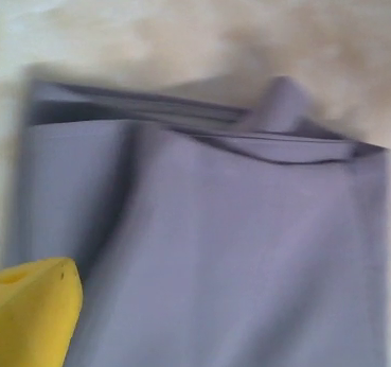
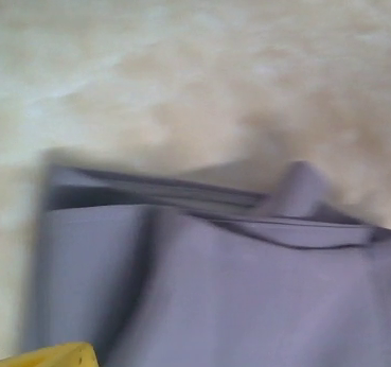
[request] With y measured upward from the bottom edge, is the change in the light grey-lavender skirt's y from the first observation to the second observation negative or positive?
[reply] negative
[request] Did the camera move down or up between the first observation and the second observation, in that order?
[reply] up
